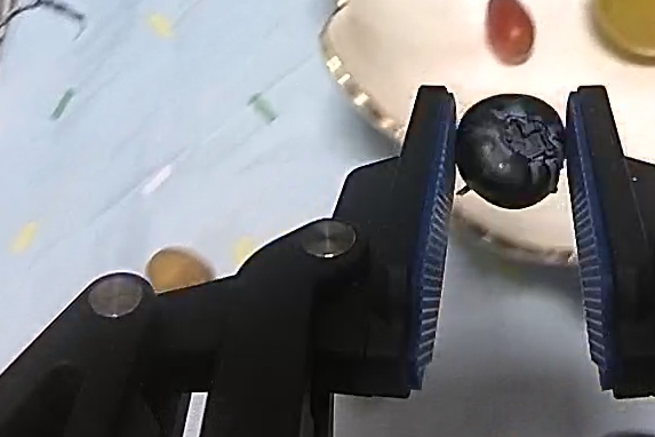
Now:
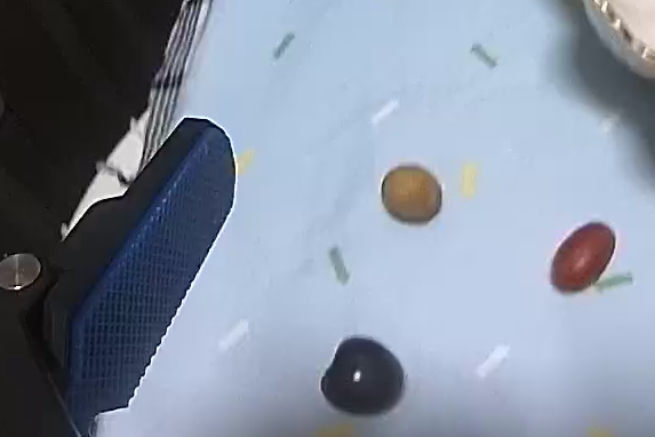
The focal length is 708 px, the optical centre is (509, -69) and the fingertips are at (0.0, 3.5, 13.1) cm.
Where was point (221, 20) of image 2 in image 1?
[4, 77]
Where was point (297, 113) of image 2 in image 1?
[74, 184]
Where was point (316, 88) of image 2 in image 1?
[92, 153]
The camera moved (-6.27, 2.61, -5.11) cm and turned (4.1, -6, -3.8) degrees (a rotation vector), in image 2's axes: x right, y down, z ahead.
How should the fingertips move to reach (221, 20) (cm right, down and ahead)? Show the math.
In image 1: (4, 77)
Lens distortion: too large to triangulate
Estimated depth ≈ 32.3 cm
Right of the camera ≈ -14.0 cm
Down from the camera ≈ 4.3 cm
Offset = (right, down, depth) − fingertips = (-14.0, 4.3, 32.3) − (0.0, 3.5, 13.1) = (-14.0, 0.8, 19.2) cm
Is that point where the fingertips would close? no
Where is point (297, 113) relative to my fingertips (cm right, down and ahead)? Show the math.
In image 1: (74, 184)
Lens distortion: too large to triangulate
Estimated depth ≈ 29.0 cm
Right of the camera ≈ -9.2 cm
Down from the camera ≈ 7.9 cm
Offset = (right, down, depth) − fingertips = (-9.2, 7.9, 29.0) − (0.0, 3.5, 13.1) = (-9.2, 4.4, 15.9) cm
Is that point where the fingertips would close? no
